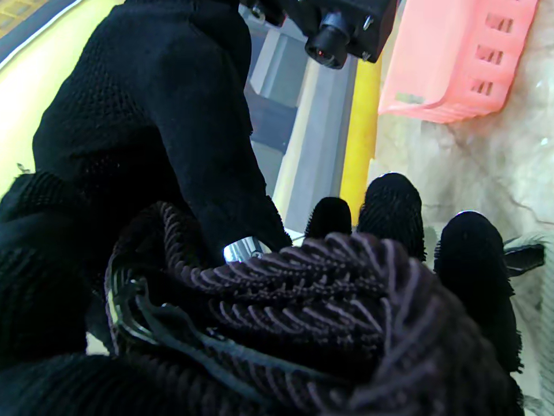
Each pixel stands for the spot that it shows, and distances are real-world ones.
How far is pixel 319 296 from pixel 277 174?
1.620 ft

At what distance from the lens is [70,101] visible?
11.3 cm

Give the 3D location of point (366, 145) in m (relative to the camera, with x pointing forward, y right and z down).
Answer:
(0.632, 0.182, -0.126)

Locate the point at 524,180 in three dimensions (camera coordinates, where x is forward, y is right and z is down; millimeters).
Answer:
(209, 176, -20)

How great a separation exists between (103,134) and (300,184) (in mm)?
451

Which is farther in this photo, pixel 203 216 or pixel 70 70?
pixel 70 70

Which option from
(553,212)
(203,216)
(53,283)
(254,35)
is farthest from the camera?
(254,35)

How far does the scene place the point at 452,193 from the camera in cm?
30.1

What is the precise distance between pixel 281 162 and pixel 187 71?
47.2cm

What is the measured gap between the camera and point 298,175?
55.8 cm

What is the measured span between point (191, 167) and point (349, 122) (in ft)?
1.987

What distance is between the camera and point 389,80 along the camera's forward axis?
1.149 ft

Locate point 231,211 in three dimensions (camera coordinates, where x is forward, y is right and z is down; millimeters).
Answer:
(87, -12, 1)

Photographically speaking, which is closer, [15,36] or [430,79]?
[430,79]

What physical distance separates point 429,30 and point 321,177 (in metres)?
0.282

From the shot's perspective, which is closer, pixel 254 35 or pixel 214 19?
pixel 214 19

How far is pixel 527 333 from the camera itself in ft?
0.581

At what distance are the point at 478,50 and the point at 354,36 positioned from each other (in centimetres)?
18.1

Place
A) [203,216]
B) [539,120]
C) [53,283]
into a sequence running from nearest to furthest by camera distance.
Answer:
1. [53,283]
2. [203,216]
3. [539,120]

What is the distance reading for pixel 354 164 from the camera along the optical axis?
604 mm

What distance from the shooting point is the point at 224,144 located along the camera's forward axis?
90 millimetres

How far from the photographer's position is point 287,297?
2.44 inches

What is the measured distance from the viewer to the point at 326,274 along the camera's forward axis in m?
0.060
